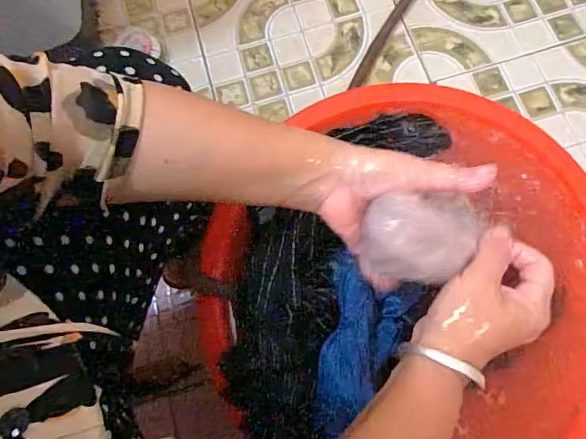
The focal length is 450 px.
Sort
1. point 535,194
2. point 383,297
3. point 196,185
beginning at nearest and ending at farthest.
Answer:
point 196,185, point 383,297, point 535,194

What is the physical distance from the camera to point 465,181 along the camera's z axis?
11.59 inches

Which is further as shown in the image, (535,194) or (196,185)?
(535,194)

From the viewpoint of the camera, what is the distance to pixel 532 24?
61.2 centimetres

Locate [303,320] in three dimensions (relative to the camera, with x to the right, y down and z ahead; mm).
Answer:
(11, 93, 437)

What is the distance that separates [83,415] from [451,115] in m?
0.422

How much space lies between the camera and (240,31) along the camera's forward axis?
0.669 metres

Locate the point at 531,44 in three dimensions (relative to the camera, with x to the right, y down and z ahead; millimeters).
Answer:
(350, -257, 602)

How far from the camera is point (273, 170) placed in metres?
0.321

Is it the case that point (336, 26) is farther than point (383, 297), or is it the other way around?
point (336, 26)

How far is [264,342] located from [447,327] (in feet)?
0.647

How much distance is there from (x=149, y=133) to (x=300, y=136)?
10.0 centimetres

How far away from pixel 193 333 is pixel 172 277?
0.056 m

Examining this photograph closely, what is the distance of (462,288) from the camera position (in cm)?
30.0

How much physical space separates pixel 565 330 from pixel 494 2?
0.485m

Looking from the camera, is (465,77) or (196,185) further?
(465,77)

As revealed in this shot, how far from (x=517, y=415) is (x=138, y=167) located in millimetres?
390

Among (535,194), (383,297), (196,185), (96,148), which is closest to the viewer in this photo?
(96,148)

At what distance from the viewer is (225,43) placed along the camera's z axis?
26.38 inches

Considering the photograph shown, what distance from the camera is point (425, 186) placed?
0.302m

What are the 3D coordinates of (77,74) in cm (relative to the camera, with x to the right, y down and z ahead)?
(-13.6, -9.3, 29.4)

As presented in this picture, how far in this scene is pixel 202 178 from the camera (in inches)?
12.49

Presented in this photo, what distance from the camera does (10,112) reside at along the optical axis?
0.260m
